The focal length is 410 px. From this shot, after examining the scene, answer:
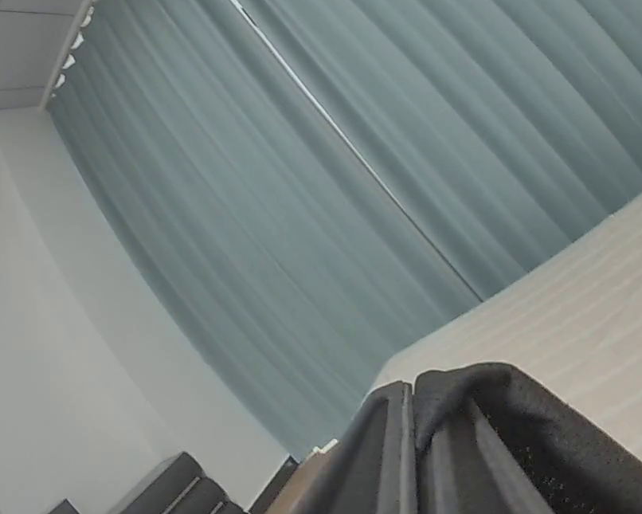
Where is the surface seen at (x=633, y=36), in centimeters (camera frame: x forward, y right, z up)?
(95.8, 101.1, 69.4)

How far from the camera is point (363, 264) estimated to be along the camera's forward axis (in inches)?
69.68

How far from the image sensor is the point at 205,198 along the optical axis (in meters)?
2.075

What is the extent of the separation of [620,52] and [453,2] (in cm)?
61.4

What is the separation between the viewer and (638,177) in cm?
111.7

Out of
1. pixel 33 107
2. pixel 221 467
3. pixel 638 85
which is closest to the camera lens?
pixel 638 85

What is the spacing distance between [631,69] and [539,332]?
96.2 cm

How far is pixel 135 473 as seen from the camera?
220.4 cm

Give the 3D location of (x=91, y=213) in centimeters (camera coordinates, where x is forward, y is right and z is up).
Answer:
(251.2, -146.8, 22.6)

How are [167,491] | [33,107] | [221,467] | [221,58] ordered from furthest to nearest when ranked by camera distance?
[33,107]
[221,467]
[167,491]
[221,58]

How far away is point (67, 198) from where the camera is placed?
8.042 feet

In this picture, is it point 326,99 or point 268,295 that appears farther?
point 268,295

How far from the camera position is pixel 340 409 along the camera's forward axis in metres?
2.179

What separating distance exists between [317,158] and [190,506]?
6.149 ft

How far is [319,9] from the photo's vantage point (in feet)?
4.740

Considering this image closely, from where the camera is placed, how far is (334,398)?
2164mm

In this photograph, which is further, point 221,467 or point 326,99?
point 221,467

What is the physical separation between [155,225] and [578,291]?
2174 mm

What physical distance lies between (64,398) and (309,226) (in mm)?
1729

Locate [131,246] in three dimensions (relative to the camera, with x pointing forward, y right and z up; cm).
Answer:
(252.3, -117.5, 3.4)

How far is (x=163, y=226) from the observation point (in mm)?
2312

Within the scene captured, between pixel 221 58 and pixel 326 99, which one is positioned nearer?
pixel 326 99

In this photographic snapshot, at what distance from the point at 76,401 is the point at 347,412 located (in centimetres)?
151.4
